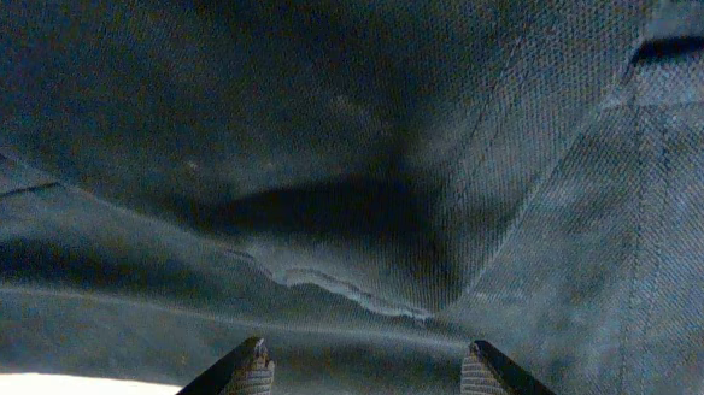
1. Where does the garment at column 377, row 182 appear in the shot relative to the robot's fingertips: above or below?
Above.
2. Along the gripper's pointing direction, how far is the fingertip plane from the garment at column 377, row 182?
29 millimetres.
